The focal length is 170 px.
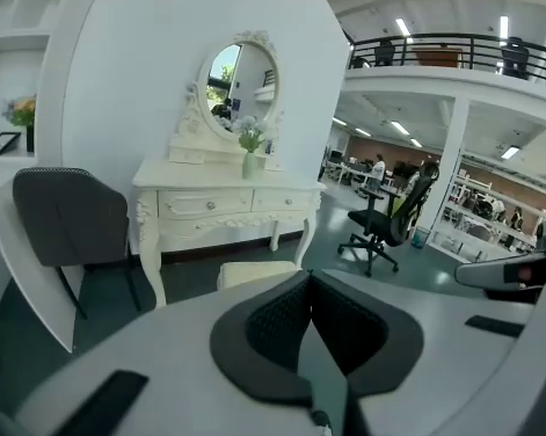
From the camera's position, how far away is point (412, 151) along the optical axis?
168.16 inches

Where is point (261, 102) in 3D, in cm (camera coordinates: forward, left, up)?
(98.2, 9.8, 73.3)

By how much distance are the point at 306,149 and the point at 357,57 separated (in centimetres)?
335.3

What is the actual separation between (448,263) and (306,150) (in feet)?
8.466

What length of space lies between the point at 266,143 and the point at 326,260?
3.928ft

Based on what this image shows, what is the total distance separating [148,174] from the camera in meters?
0.622

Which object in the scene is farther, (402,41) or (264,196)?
(402,41)

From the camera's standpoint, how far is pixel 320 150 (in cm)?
144.3

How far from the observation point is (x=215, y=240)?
134.8 cm

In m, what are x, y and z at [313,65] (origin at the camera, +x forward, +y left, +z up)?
(0.977, -0.262, 1.129)

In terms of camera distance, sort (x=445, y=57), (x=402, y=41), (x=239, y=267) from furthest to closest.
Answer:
(x=402, y=41) > (x=445, y=57) > (x=239, y=267)

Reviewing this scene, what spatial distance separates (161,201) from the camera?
612mm

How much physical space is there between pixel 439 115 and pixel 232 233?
4645mm

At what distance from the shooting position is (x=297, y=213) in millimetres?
1010

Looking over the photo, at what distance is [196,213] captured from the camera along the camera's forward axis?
0.702m

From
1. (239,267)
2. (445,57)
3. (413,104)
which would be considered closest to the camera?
(239,267)

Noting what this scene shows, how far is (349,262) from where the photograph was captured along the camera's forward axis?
164.2 cm

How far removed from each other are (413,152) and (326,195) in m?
3.694

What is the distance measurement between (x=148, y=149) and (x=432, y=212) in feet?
11.128

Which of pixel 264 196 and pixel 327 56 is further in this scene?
pixel 327 56

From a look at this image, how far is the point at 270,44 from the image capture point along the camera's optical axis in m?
0.748

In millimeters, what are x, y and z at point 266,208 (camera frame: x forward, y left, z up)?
(896, 36, 49)

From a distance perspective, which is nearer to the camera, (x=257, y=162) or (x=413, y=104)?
(x=257, y=162)
